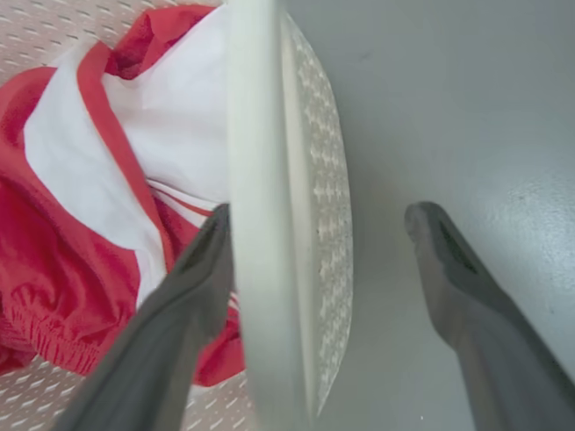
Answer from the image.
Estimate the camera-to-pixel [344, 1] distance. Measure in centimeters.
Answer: ~22.2 cm
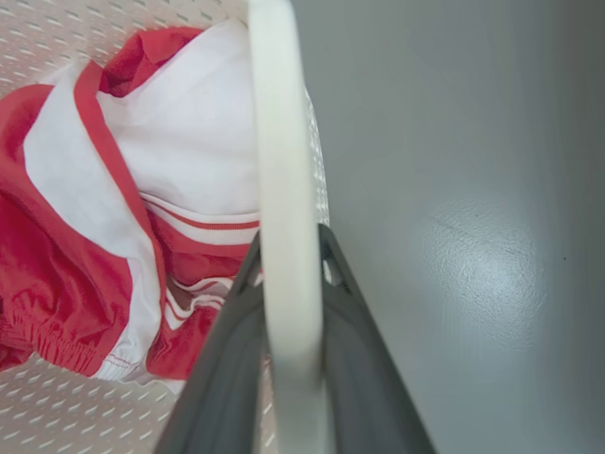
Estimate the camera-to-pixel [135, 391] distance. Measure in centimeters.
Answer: ~22.8 cm
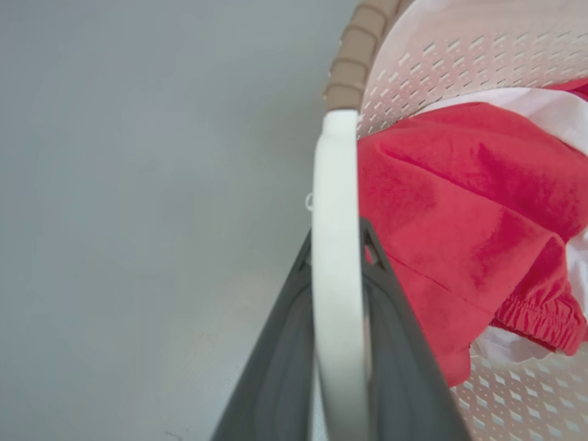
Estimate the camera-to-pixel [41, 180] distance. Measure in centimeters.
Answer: ~27.9 cm
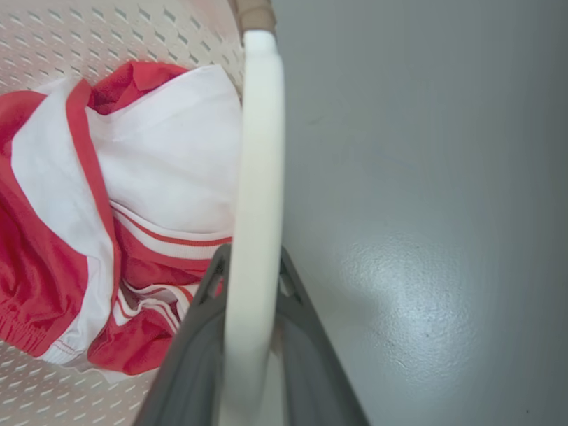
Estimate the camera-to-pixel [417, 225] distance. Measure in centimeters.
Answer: ~22.8 cm
